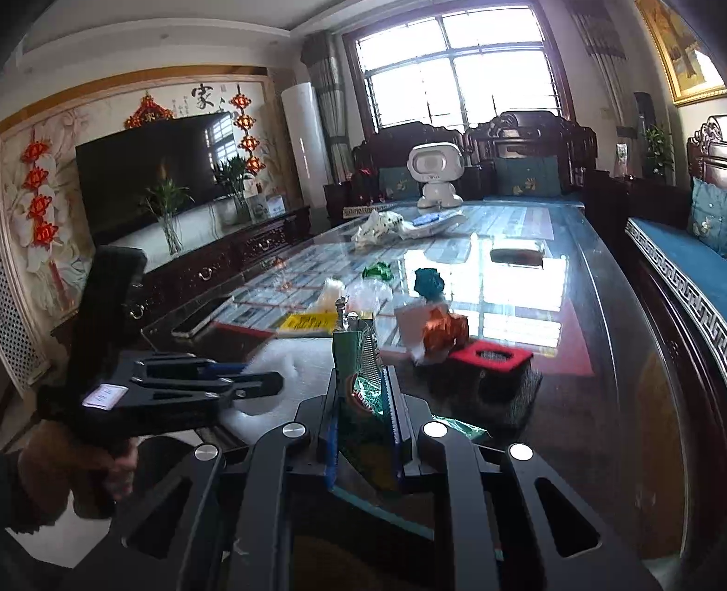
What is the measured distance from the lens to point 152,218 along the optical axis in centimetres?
161.4

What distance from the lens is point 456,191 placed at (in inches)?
67.29

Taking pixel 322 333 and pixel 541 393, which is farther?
pixel 322 333

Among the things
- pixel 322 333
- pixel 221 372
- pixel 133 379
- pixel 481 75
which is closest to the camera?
pixel 133 379

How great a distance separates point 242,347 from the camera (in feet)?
1.355

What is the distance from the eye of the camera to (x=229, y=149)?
83.78 inches

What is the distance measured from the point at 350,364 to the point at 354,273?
1.716 ft

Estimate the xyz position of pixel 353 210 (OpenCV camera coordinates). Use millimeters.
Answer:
(-77, -667, 2175)

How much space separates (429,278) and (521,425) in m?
0.275

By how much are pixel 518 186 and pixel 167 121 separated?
2.772 meters

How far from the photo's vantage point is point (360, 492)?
18.0 centimetres

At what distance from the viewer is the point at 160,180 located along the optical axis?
63.36 inches

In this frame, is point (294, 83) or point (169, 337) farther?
point (294, 83)

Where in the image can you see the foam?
[296,365]

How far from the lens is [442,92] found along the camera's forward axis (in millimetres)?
2029

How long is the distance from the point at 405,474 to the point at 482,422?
0.180 m

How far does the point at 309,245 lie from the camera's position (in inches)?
37.42

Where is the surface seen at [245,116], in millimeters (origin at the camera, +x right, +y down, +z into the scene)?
(-1128, -1743, 2190)
